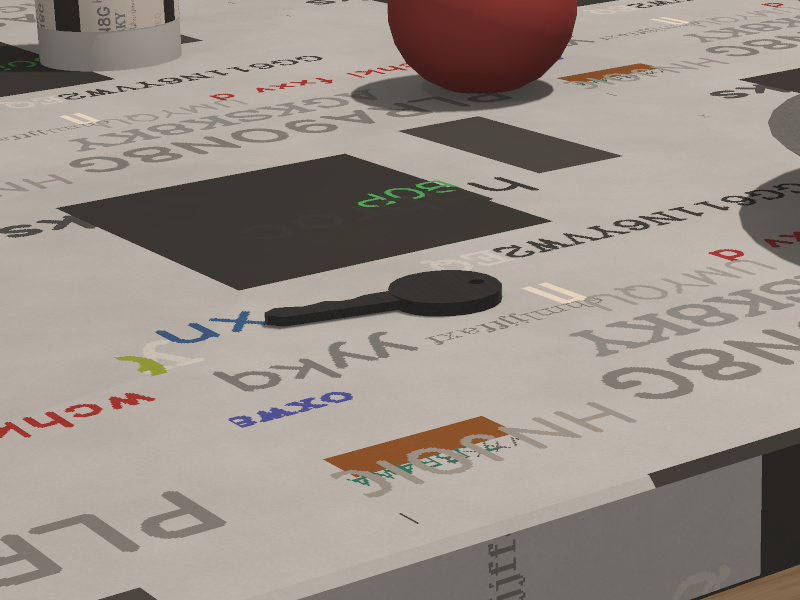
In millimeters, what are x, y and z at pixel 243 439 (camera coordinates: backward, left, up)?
(-447, 32, -29)

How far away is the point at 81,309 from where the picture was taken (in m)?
0.537

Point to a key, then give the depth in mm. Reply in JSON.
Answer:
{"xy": [405, 298], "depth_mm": 525}

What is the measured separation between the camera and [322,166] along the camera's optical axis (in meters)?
0.669

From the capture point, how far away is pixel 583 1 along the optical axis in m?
0.935

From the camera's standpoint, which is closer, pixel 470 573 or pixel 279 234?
pixel 470 573

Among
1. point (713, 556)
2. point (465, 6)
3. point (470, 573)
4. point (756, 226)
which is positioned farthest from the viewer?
point (465, 6)

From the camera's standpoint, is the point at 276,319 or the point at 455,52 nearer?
the point at 276,319

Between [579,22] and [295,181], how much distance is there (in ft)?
0.883

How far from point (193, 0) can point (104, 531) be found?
597 mm

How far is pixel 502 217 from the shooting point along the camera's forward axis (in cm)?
60.5

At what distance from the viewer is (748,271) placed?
1.797 ft

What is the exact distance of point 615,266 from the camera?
0.556 meters

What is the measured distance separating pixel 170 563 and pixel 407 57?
0.387m

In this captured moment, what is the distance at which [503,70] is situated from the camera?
2.420 feet

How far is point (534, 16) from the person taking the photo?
73.1 centimetres

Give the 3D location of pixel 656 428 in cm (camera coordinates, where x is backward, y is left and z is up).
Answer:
(-44.5, -5.2, -2.6)

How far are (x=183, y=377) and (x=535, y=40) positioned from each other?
28.6 cm
